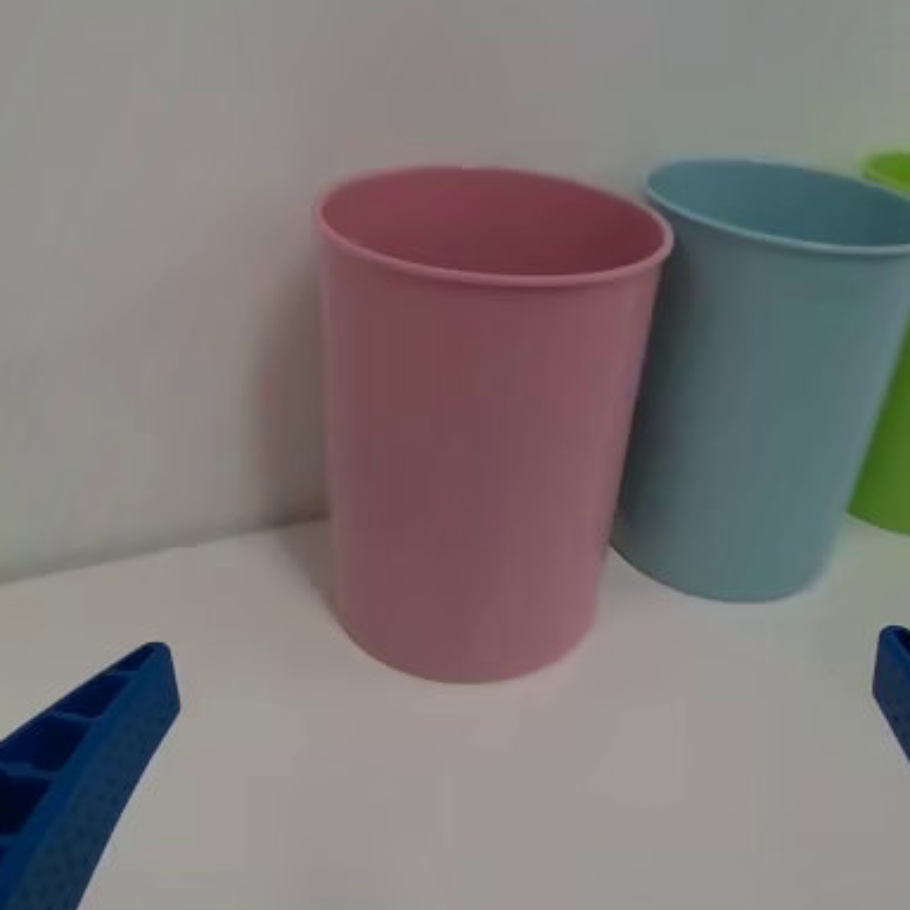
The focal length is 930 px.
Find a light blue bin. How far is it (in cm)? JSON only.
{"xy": [776, 335], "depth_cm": 46.9}
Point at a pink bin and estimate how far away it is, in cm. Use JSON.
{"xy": [479, 377], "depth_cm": 38.9}
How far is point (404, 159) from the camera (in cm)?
49.8
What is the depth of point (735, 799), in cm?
42.9
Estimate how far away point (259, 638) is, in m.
0.49
